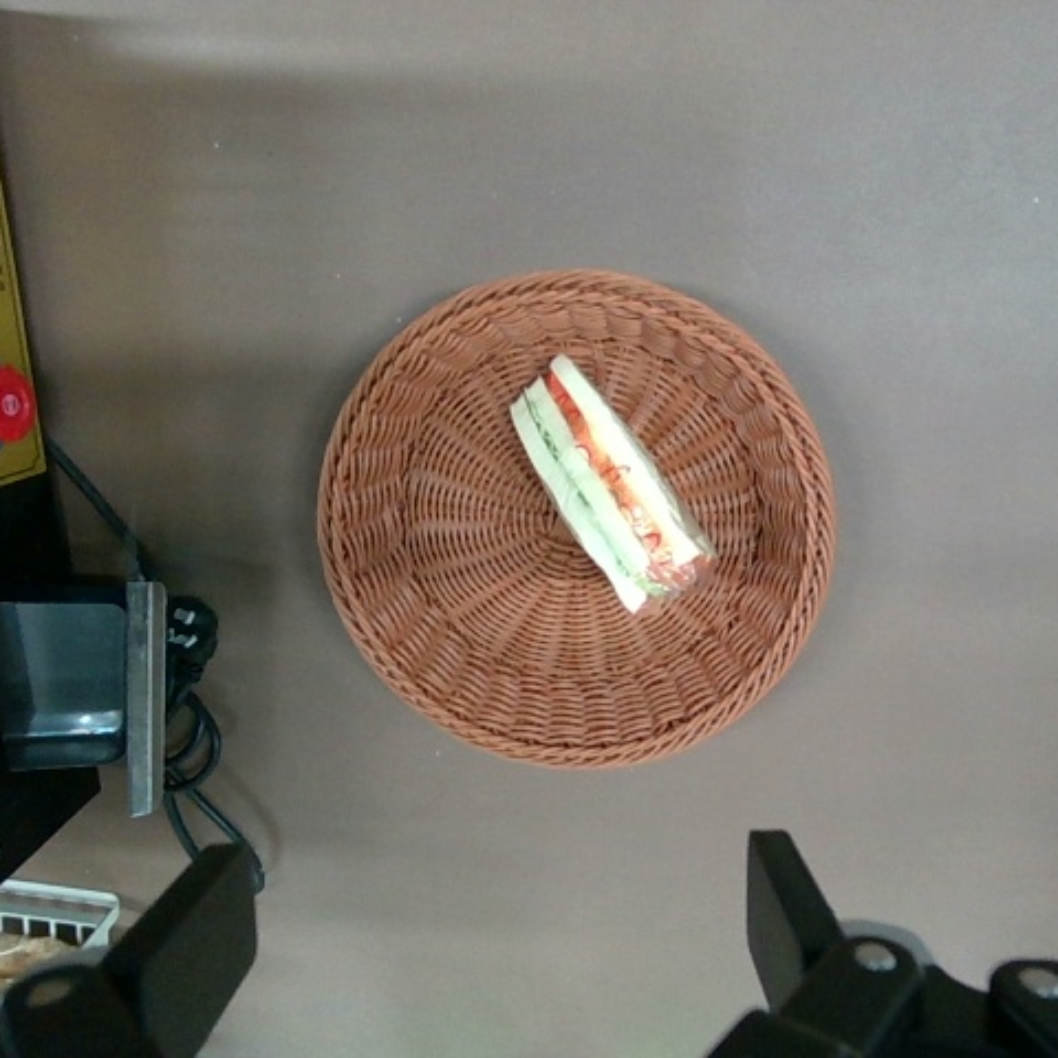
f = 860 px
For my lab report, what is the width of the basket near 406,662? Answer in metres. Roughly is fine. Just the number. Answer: 0.29
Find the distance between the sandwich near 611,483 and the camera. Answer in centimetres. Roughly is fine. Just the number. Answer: 43
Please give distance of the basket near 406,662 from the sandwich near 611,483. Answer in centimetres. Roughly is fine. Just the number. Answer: 18
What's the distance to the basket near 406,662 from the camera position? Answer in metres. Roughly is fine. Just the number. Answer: 0.52
